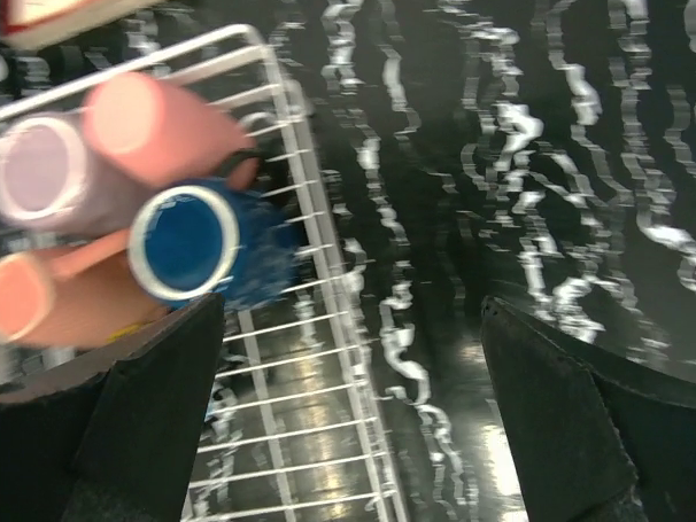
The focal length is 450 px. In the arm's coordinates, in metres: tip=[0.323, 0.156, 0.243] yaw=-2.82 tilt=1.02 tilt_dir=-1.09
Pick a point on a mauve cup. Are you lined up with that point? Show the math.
Mauve cup: pixel (49, 184)
Spot straight below the gripper: (425, 310)
Error right in the picture ~ -0.230 m
Error up in the picture ~ 0.085 m
Picture right, in the arm's axes = (cos(yaw), sin(yaw)) = (cos(-2.82), sin(-2.82)) = (-0.949, -0.316)
Picture up, in the arm's axes = (-sin(yaw), cos(yaw)) = (0.316, -0.949)
Move = error right * picture right + error up * picture up = -0.230 * (-0.949, -0.316) + 0.085 * (0.316, -0.949) = (0.245, -0.008) m
Goal = tip + move = (0.323, 0.156) + (0.245, -0.008) = (0.568, 0.148) m
Length of the move = sqrt(0.245**2 + (-0.008)**2) = 0.245 m
Lined up (within 0.02 m)? 0.245 >= 0.02, so no
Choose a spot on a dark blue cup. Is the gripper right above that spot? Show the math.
Dark blue cup: pixel (206, 238)
Spot straight below the gripper: (425, 310)
Error right in the picture ~ -0.116 m
Error up in the picture ~ 0.045 m
Picture right, in the arm's axes = (cos(yaw), sin(yaw)) = (cos(-2.82), sin(-2.82)) = (-0.949, -0.316)
Picture up, in the arm's axes = (-sin(yaw), cos(yaw)) = (0.316, -0.949)
Move = error right * picture right + error up * picture up = -0.116 * (-0.949, -0.316) + 0.045 * (0.316, -0.949) = (0.124, -0.006) m
Goal = tip + move = (0.323, 0.156) + (0.124, -0.006) = (0.447, 0.150) m
Length of the move = sqrt(0.124**2 + (-0.006)**2) = 0.124 m
Lined up (within 0.02 m)? 0.124 >= 0.02, so no
